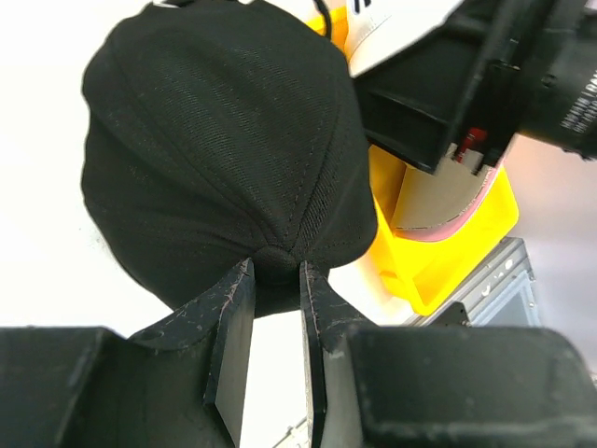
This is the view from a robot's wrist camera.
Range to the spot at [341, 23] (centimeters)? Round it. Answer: 38
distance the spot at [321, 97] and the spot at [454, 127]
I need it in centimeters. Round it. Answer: 6
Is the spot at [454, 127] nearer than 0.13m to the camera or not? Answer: no
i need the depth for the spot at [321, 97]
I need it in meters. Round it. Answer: 0.16
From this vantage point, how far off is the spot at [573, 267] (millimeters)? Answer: 617
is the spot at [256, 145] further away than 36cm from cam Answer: no
